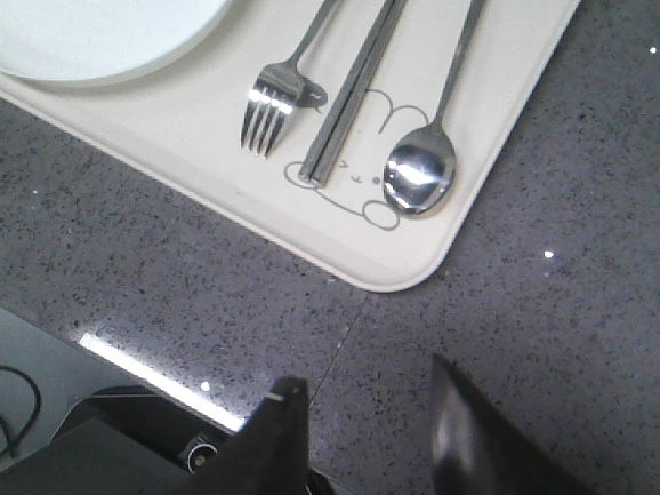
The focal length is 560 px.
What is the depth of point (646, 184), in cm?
30.1
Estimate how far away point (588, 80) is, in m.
0.32
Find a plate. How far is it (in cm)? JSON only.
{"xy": [80, 40], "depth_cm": 32.0}
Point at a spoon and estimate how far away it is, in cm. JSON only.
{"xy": [419, 170], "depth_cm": 29.6}
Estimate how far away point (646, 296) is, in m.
0.28
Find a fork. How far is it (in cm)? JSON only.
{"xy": [280, 85], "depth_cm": 30.8}
